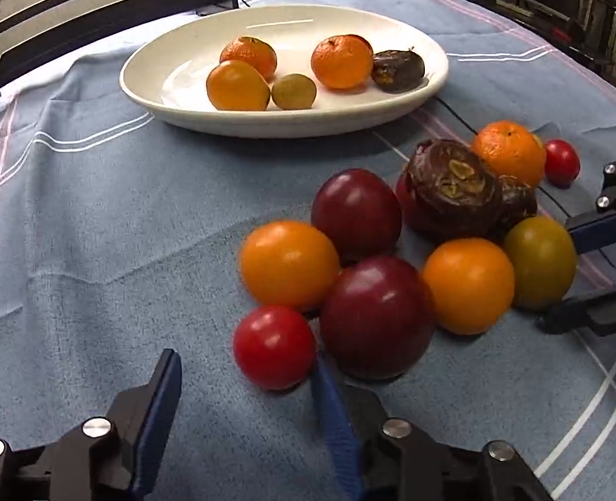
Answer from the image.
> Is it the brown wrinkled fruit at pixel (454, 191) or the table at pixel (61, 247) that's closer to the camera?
the brown wrinkled fruit
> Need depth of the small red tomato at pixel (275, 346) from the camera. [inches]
4.1 in
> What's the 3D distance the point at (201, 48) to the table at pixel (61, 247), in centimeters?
24.8 cm
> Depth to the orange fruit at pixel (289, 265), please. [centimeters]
12.3 cm
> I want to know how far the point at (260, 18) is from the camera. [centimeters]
32.7 cm
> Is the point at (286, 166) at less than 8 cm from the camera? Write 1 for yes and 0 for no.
0
